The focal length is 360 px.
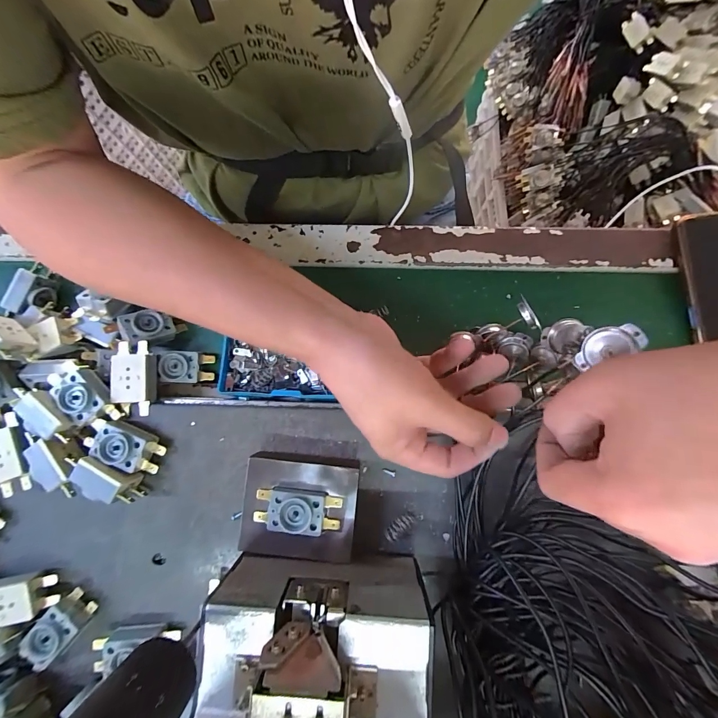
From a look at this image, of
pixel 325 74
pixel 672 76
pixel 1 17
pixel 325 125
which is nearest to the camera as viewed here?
pixel 1 17

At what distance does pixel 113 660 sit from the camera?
0.249 meters

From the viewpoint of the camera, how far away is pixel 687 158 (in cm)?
54.1

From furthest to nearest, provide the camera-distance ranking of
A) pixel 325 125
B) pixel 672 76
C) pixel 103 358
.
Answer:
pixel 672 76 > pixel 103 358 > pixel 325 125

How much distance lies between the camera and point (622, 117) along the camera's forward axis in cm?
56.6

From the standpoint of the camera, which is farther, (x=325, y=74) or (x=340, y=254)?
(x=340, y=254)

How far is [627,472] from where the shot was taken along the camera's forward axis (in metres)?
0.136

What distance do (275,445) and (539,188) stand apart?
0.601 meters

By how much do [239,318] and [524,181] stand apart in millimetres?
601

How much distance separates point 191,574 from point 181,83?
34.7 centimetres

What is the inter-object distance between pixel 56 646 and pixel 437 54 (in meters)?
0.462

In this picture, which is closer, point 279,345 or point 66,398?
point 279,345

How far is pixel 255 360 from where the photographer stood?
0.308 metres

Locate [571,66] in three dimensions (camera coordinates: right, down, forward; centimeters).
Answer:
(34.1, -47.1, 57.5)

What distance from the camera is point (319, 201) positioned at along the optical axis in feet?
1.104

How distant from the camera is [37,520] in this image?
272 mm

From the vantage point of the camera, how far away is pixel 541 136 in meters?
0.572

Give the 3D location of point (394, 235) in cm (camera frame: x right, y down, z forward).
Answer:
(3.3, -11.3, 32.7)

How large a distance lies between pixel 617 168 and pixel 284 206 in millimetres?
546

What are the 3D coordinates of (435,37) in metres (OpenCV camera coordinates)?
(0.043, -0.181, 0.200)

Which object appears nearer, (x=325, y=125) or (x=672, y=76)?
(x=325, y=125)

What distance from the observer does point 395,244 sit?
32.6cm

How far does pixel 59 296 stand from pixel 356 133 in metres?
0.303
